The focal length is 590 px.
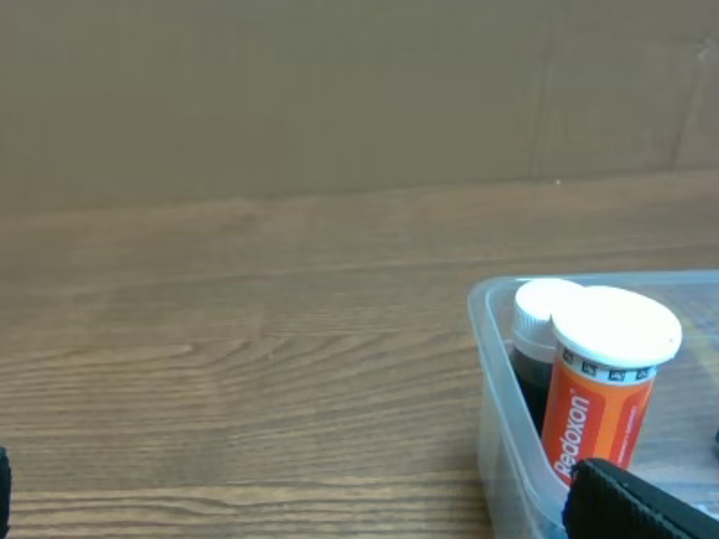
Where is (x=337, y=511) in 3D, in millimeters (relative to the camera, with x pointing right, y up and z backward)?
(-11, -117, -281)

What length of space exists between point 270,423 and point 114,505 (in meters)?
0.094

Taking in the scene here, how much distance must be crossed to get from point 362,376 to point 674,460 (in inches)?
6.63

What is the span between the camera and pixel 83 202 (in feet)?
1.939

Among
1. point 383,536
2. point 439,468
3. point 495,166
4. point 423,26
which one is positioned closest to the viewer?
point 383,536

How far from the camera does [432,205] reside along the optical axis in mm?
584

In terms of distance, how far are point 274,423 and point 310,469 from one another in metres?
0.040

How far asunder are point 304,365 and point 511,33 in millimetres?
377

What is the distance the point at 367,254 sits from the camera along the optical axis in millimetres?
503

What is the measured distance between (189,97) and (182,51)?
0.142ft

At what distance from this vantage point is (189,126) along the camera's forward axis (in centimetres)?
56.4

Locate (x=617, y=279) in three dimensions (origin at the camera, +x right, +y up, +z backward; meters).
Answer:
(0.114, -0.005, -0.277)

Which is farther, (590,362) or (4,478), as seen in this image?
(590,362)

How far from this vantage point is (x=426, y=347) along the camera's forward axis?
0.392 m

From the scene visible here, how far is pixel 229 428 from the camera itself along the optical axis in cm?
32.6

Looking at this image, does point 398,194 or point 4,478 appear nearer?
point 4,478

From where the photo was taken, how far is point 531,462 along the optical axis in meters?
0.187

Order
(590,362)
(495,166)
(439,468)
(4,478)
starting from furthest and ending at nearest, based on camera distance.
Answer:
(495,166)
(439,468)
(590,362)
(4,478)

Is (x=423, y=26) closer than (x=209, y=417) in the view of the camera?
No

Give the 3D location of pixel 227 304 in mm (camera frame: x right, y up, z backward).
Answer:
(-101, -27, -438)

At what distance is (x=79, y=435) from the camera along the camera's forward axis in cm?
31.8

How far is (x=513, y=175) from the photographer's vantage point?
24.78 inches
